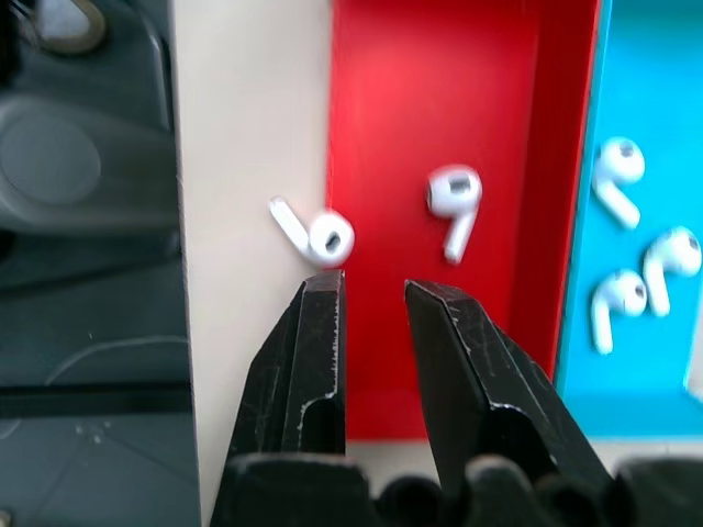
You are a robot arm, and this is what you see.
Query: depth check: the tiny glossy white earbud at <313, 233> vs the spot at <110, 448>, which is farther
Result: The spot at <110, 448>.
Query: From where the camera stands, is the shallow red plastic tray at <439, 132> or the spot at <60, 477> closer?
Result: The shallow red plastic tray at <439, 132>.
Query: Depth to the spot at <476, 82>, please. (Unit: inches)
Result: 5.9in.
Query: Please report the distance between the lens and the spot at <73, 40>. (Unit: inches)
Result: 28.6in.
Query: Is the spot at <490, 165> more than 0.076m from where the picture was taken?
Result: Yes.
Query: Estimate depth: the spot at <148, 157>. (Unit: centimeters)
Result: 28.8cm.
